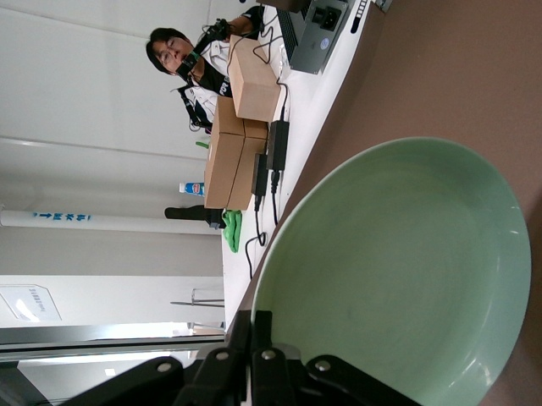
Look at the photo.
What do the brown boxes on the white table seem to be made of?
Cardboard

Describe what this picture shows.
A sideways view past a black gripper shows a pale green dish on a brown surface, with a person, brown boxes and cables at a white table behind it.

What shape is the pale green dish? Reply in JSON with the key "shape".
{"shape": "round"}

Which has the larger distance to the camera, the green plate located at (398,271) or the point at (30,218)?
The point at (30,218) is the more distant one.

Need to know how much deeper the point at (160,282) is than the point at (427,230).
Roughly 2.1 metres.

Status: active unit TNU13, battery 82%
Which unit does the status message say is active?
The active unit is TNU13.

